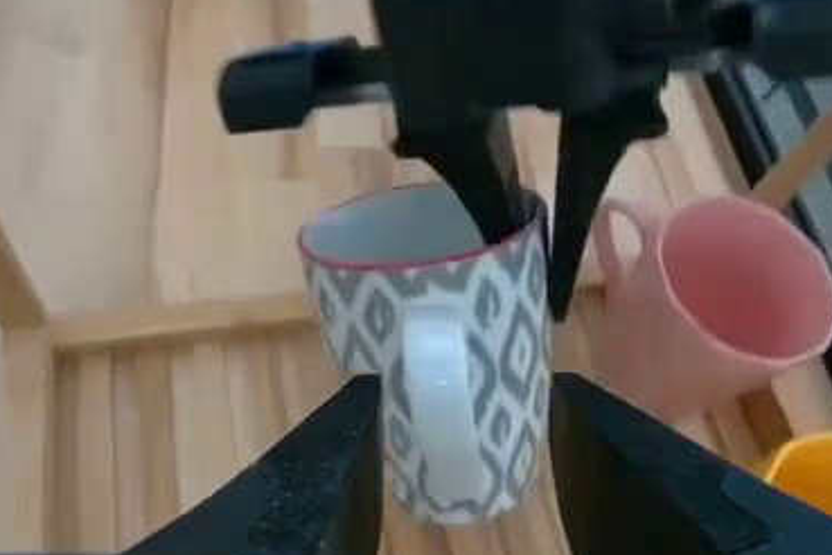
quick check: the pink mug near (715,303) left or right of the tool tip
right
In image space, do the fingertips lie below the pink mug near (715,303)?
yes
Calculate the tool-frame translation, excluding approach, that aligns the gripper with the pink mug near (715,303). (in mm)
right 152 mm, down 91 mm
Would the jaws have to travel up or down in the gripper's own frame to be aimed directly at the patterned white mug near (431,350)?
down
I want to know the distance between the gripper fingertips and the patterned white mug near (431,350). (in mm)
96 mm
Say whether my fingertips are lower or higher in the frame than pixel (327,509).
higher
